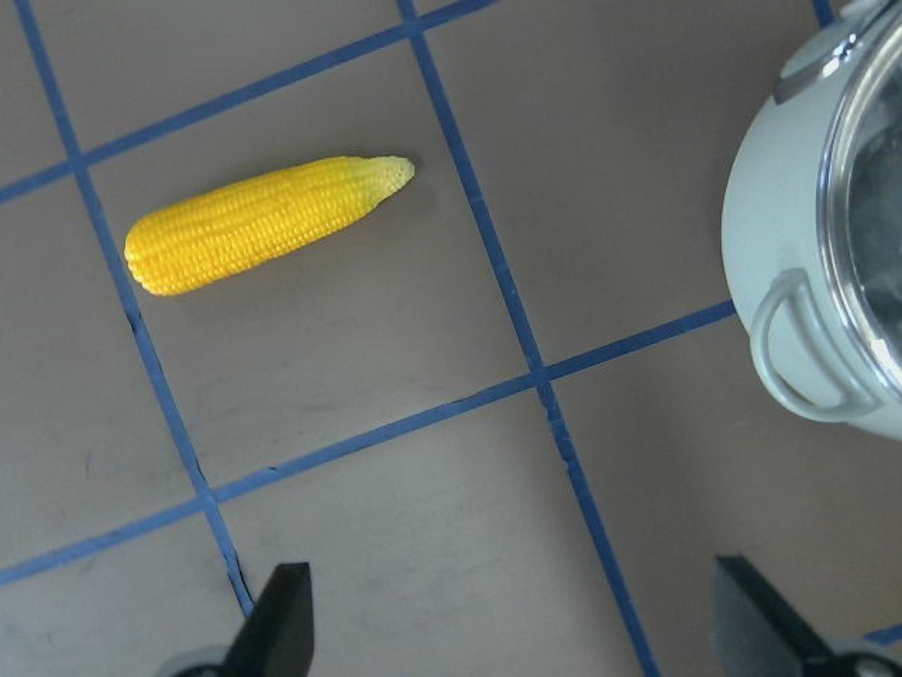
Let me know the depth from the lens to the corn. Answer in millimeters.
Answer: 387
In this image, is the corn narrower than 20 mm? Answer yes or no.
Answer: No
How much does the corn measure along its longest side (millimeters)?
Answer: 182
